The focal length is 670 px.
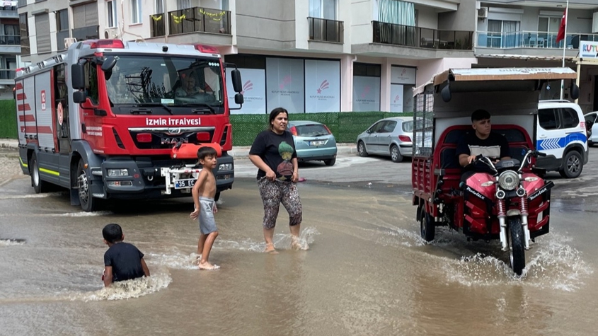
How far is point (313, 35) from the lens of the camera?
31.5m

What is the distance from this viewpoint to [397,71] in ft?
118

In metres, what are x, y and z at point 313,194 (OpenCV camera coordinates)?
(0.33, 0.57, 14.47)

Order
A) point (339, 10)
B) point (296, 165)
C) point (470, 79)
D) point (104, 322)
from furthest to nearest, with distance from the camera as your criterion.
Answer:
point (339, 10), point (296, 165), point (470, 79), point (104, 322)

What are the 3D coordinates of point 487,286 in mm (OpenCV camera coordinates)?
(1884, 1182, 6539)

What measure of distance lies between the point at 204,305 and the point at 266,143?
265cm

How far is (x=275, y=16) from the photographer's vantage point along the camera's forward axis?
30752mm

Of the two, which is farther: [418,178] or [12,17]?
[12,17]

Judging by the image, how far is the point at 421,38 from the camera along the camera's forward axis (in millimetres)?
35893

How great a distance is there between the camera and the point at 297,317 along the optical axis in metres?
5.72

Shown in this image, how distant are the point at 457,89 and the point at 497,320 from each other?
12.8 ft

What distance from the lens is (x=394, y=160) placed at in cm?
2312

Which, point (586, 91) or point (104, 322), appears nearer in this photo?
point (104, 322)

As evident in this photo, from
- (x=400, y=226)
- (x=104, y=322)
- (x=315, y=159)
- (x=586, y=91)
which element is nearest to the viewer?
(x=104, y=322)

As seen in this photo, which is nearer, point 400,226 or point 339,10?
point 400,226

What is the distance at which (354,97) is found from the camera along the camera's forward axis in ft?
114

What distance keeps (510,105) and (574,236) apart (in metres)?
2.07

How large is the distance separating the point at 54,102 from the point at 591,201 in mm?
10740

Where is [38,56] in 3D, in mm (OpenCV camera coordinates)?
(-15843, -6749, 41753)

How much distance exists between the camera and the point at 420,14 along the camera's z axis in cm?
3701

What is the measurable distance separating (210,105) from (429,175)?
4.83m

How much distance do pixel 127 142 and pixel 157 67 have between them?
1.43 meters

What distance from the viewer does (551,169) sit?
52.6ft
